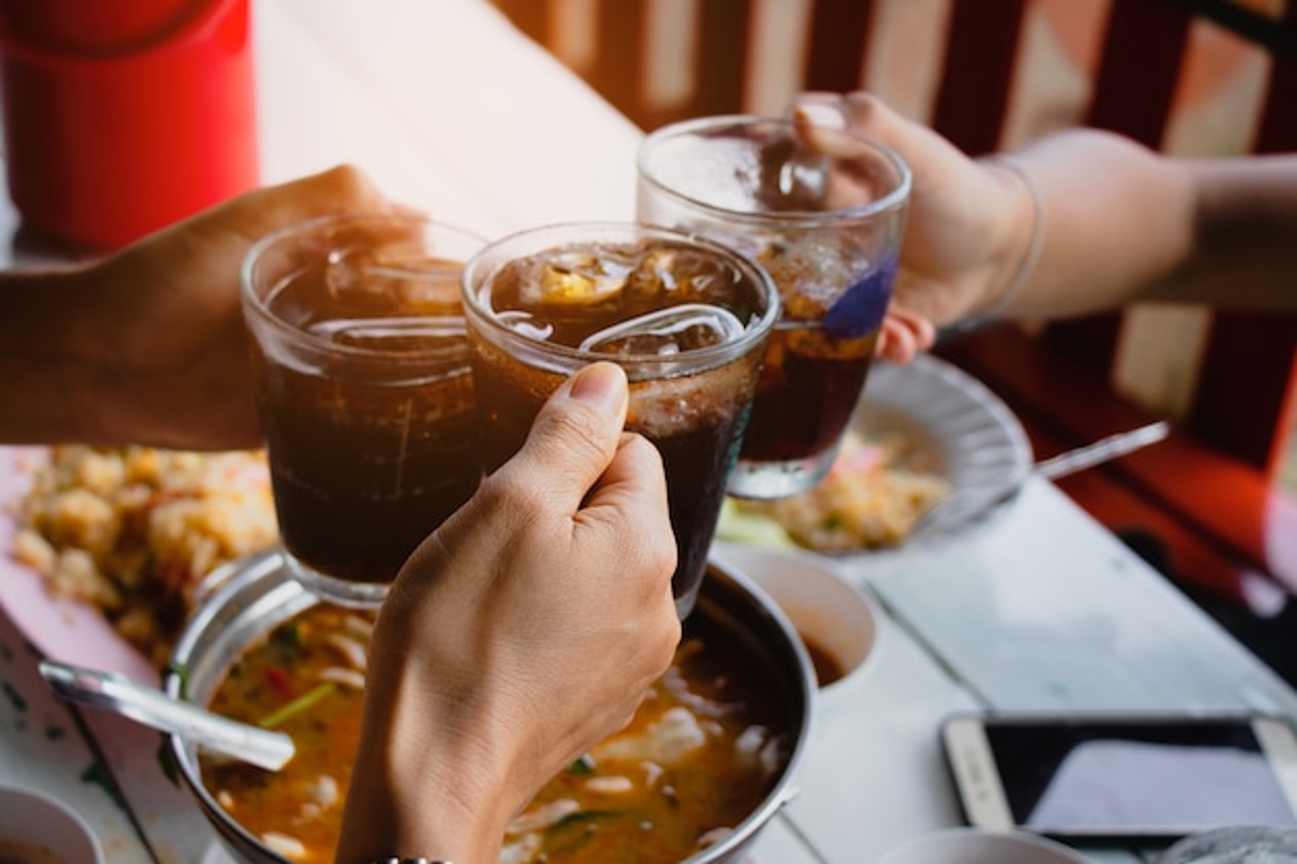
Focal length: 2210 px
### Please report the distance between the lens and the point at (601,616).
59.5 cm

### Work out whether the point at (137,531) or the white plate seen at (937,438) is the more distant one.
the white plate seen at (937,438)

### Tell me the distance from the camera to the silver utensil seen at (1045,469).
89.8 cm

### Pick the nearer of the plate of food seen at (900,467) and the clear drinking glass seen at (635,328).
the clear drinking glass

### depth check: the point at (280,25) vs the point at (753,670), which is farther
the point at (280,25)

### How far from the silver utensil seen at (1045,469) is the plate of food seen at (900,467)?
9.5 cm

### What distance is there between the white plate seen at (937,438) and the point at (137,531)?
36.4 cm

